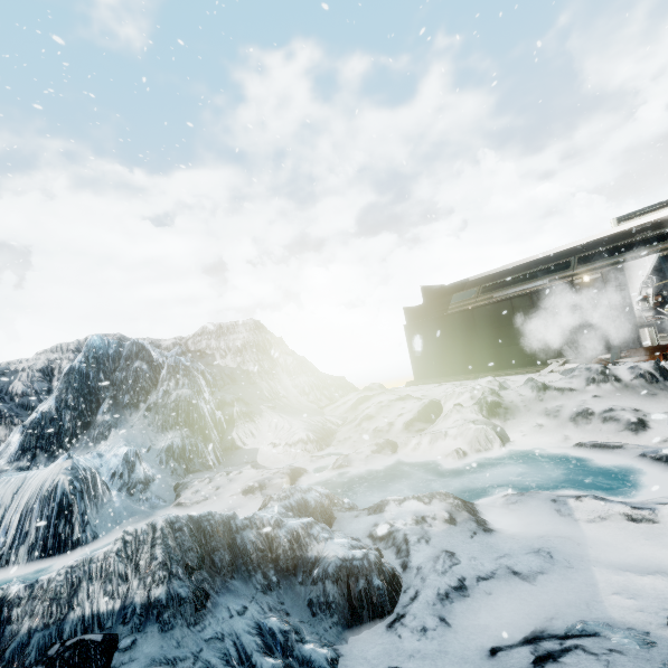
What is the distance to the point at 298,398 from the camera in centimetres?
1536

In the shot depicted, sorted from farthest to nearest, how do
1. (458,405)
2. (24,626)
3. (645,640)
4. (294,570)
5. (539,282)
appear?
(539,282)
(458,405)
(294,570)
(24,626)
(645,640)

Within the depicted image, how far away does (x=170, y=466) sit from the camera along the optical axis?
9.43m

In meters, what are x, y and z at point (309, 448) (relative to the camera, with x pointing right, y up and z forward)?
(-0.72, -3.35, 10.32)

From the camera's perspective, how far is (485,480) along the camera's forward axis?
6.75m

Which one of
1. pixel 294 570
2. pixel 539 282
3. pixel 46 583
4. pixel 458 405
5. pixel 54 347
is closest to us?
pixel 46 583

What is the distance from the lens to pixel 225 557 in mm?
3380

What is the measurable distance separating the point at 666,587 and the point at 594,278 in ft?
36.9

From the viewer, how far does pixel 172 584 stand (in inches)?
114

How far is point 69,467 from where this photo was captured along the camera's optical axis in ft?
23.5

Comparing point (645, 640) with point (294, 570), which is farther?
point (294, 570)

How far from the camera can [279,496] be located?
4.83 m

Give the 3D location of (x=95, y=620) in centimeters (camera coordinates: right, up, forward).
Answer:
(-179, -216, 265)

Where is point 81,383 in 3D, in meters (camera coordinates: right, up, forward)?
(-8.54, -1.71, 12.04)

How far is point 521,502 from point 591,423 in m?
3.53

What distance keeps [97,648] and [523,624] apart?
317 centimetres

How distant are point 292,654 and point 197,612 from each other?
2.66ft

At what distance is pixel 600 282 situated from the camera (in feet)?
38.1

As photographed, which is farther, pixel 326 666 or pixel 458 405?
pixel 458 405

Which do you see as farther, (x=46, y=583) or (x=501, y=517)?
(x=501, y=517)

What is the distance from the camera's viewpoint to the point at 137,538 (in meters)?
3.13

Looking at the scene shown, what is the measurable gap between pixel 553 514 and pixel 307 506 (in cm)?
313

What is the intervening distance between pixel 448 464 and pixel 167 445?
7540 millimetres
